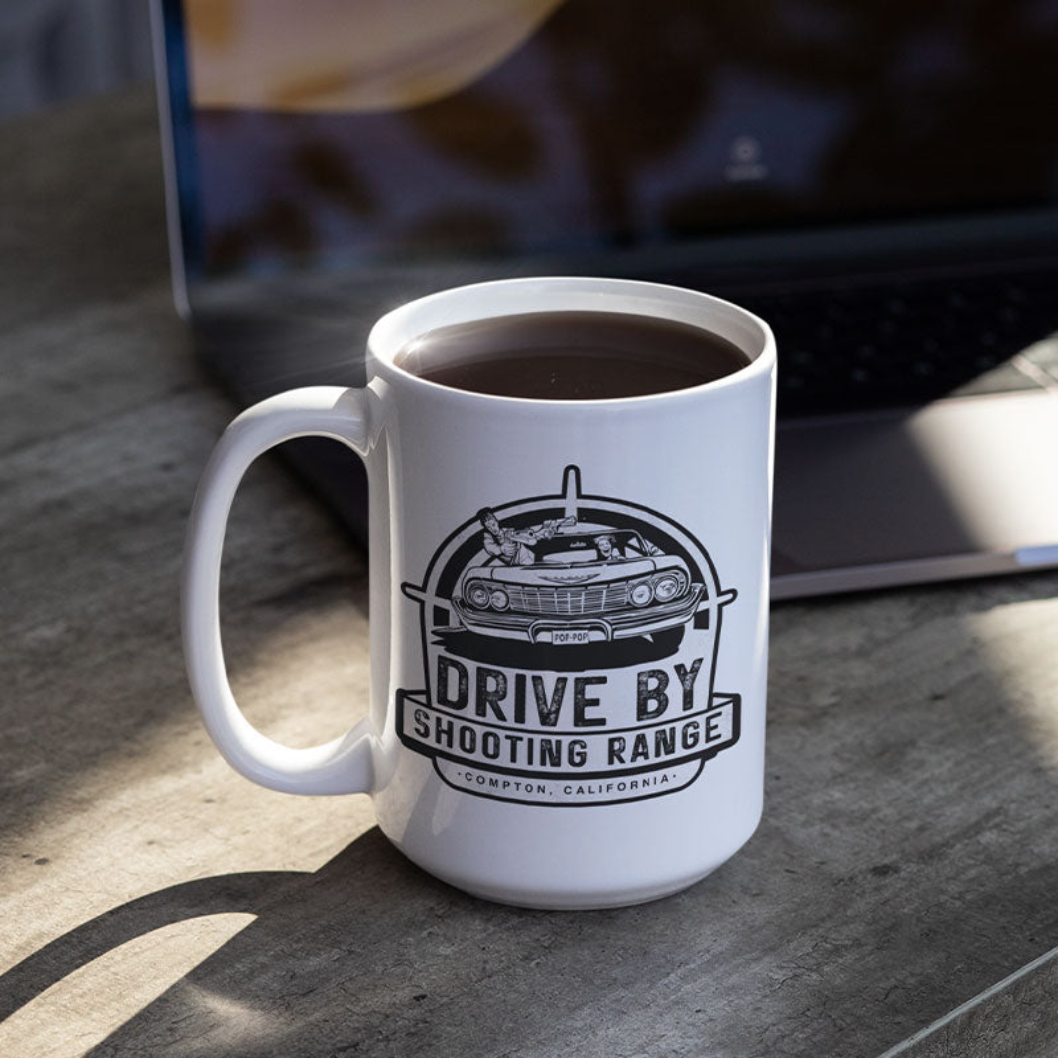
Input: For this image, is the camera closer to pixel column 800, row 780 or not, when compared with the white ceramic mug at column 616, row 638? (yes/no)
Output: no
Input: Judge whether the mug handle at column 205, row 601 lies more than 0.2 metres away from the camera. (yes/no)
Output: yes
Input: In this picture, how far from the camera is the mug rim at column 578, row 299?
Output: I'd say 53.0 centimetres.
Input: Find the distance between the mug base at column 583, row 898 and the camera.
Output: Roughly 50.5 centimetres.
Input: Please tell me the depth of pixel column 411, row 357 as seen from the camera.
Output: I'd estimate 51.4 centimetres.
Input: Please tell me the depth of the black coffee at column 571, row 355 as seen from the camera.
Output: Close to 51.6 centimetres.
